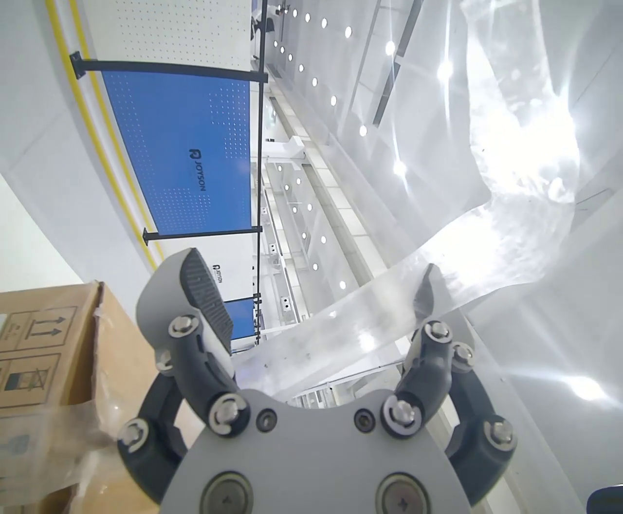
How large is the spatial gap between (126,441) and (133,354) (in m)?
0.197

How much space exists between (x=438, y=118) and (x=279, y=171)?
6234 millimetres

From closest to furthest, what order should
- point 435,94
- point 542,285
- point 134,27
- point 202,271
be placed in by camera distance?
point 202,271, point 134,27, point 542,285, point 435,94

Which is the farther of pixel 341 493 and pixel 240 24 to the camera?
pixel 240 24

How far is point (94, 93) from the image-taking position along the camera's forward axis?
4.546ft

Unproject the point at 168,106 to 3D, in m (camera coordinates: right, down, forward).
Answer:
(-1.052, -1.061, 1.568)

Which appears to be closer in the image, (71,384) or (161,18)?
(71,384)

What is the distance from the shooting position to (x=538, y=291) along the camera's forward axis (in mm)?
3393

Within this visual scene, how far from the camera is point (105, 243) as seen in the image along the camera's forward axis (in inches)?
62.95

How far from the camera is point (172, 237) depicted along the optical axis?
7.808ft

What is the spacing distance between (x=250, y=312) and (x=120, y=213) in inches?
93.68

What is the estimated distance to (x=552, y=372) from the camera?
10.601ft

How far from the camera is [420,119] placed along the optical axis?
4.802 metres

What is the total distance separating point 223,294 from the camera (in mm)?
3281

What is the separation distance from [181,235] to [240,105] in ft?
4.702

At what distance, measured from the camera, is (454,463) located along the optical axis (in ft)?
0.200

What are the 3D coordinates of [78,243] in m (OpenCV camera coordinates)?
(-1.416, -0.083, 1.295)

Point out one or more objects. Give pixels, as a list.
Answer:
- box (48, 349)
- tape (486, 244)
